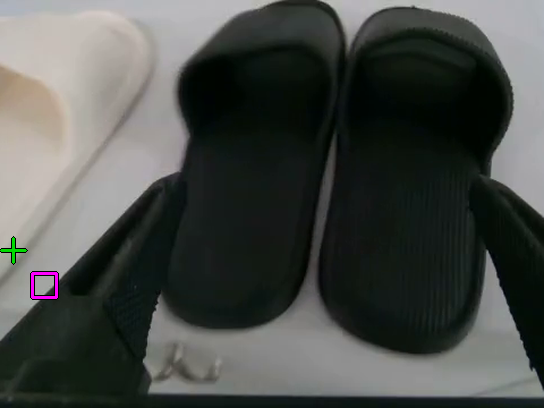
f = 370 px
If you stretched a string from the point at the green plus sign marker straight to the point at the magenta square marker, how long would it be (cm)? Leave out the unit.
3.8
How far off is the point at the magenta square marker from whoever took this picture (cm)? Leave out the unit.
27.4
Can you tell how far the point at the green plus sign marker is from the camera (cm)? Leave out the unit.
28.5
